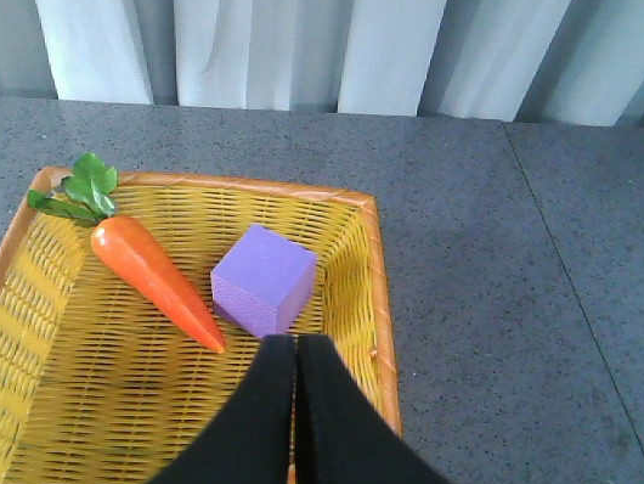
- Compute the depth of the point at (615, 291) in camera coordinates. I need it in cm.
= 58
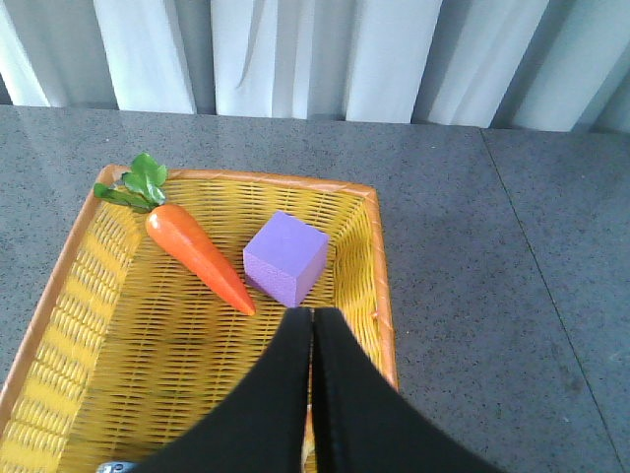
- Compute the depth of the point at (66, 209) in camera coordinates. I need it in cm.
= 54
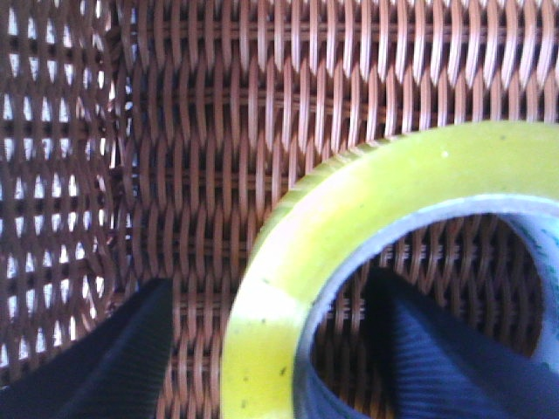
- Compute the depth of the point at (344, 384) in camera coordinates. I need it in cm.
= 15
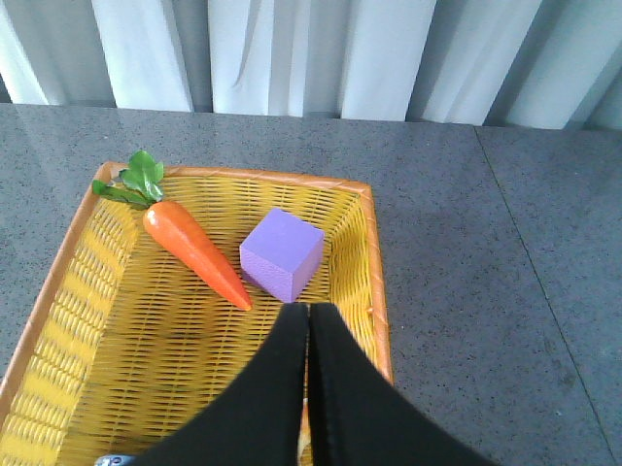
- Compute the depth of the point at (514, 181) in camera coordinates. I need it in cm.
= 65
